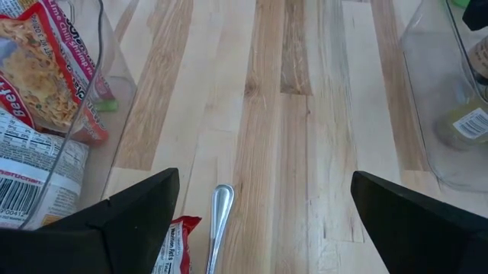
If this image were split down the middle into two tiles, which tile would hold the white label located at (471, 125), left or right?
right

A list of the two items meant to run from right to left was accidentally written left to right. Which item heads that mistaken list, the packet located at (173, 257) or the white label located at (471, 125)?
the packet

